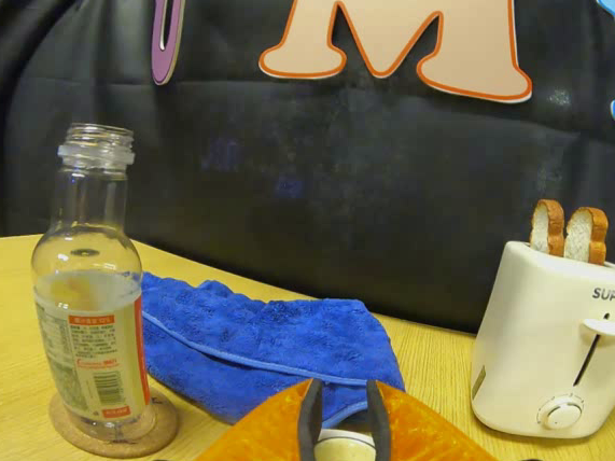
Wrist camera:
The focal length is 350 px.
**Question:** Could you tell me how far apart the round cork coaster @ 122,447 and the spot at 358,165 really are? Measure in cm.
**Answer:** Approx. 44.3 cm.

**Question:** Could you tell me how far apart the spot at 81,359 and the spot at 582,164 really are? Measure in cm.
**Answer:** Approx. 54.7 cm.

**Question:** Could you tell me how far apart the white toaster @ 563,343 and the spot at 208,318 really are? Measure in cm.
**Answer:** Approx. 32.2 cm.

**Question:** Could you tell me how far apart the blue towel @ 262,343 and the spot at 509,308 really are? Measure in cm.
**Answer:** Approx. 21.5 cm.

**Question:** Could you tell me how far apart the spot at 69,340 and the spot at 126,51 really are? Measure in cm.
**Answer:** Approx. 74.2 cm.

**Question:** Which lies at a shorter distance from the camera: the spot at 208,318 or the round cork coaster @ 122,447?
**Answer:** The round cork coaster @ 122,447.

